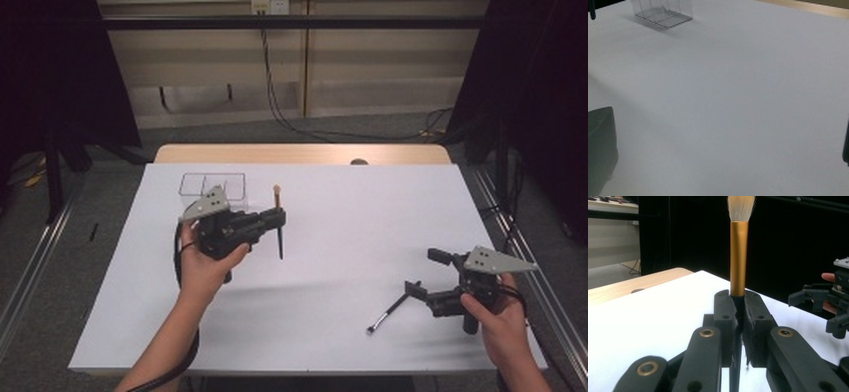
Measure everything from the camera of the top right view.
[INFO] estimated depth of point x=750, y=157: 19.4 cm
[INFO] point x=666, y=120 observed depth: 23.7 cm
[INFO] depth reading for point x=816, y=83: 26.4 cm
